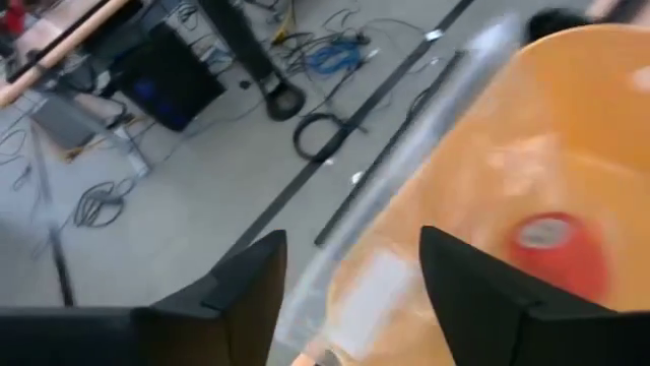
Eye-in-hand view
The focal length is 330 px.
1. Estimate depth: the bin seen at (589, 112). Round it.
28 cm
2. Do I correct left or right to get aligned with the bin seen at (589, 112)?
Right
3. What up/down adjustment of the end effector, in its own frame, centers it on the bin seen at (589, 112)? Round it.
2 cm up
